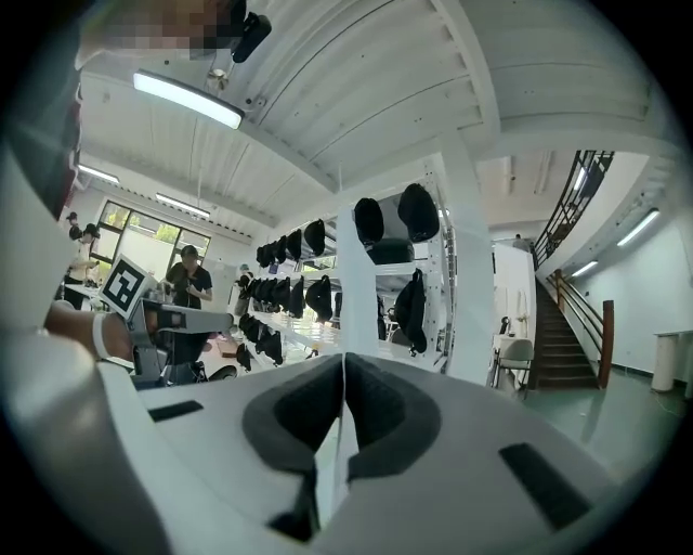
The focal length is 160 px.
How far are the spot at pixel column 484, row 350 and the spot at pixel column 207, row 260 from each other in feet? 16.7ft
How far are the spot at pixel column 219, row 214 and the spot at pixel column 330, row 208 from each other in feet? 10.0ft
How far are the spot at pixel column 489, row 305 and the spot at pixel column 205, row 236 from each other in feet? 18.3ft
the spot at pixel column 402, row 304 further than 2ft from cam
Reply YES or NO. NO
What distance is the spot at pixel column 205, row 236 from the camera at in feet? 11.8ft
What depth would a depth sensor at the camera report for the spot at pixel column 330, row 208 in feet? 6.9ft
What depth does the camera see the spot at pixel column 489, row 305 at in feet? 2.2ft
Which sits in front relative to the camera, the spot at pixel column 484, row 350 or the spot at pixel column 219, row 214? The spot at pixel column 484, row 350
